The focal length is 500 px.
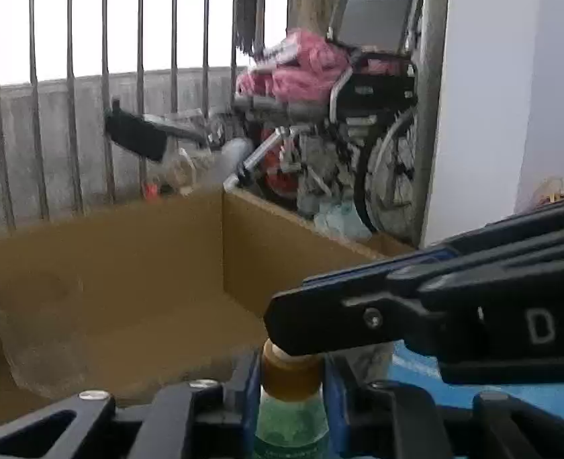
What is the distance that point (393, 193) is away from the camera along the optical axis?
177.0cm

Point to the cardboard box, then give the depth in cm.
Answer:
[233,248], 46.3 cm

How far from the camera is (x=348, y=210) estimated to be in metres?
1.649

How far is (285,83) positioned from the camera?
4.896ft

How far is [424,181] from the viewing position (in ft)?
5.212

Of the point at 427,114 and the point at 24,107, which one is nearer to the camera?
the point at 427,114

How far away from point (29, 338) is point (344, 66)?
1396 millimetres

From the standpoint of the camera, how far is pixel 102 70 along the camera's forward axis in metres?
1.840

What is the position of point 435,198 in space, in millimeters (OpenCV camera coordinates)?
(450, -92, 1413)

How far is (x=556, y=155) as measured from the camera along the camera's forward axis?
121.7 cm

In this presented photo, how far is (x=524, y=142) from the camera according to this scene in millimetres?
1127

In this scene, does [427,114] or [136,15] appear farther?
[136,15]

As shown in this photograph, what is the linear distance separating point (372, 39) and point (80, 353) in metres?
1.711

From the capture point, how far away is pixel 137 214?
41.9 cm

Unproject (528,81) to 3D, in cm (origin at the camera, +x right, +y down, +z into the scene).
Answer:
(60.4, -36.7, 107.9)

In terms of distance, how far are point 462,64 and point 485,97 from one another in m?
0.116

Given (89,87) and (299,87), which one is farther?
(89,87)

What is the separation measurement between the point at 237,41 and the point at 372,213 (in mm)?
1073
